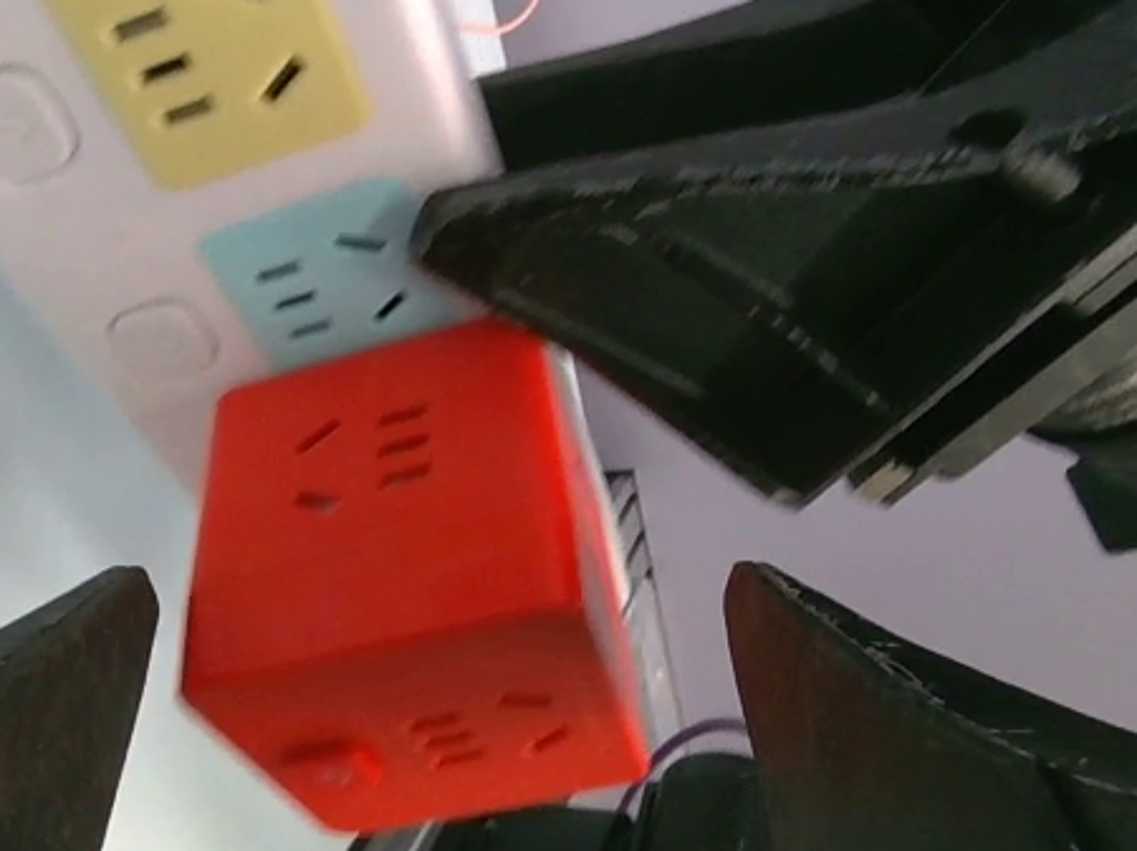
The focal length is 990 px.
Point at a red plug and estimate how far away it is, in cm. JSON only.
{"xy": [392, 579], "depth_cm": 14.8}
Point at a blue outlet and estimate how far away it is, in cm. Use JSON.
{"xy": [301, 289], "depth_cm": 16.8}
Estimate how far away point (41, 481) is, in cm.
24.5
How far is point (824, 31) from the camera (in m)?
0.17
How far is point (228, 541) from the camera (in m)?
0.16
